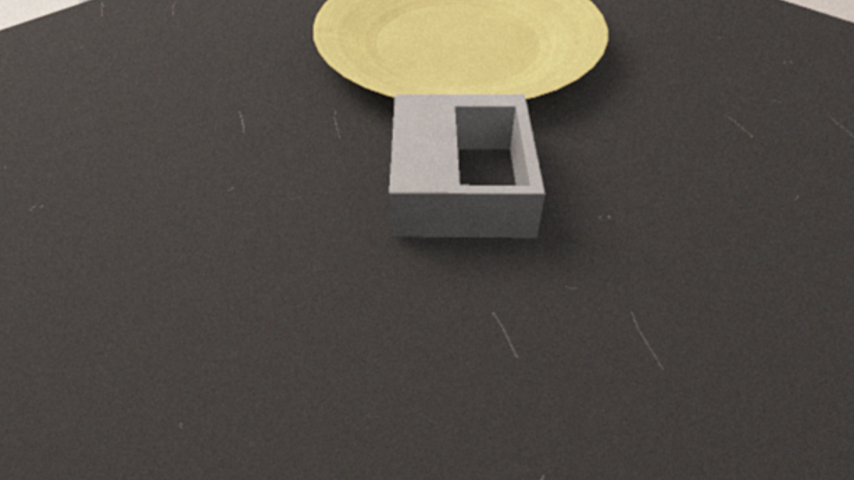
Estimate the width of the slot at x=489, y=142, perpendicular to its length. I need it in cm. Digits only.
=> 3.9
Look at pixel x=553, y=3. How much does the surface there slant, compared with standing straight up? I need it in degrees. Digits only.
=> 67
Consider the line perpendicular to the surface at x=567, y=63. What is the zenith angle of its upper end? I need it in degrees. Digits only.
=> 22
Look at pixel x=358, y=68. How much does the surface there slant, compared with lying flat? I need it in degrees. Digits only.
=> 22
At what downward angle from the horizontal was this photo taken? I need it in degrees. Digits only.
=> 48
